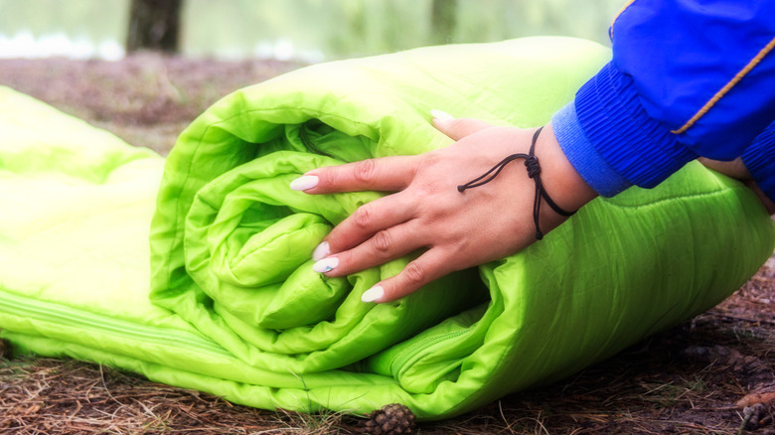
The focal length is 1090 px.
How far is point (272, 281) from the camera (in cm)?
89.6
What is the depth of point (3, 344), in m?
1.04
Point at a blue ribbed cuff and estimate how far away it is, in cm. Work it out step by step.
Position in the image: (623, 132)
Edges: (580, 88), (665, 178)
Size in the image = √((665 - 580)² + (178 - 88)²) = 124 px
Actual size ≈ 9.0 cm
Depth = focal length × actual size / size in the image = 1090 × 9.0 / 124 = 79.1 cm
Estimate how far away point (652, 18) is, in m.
0.76
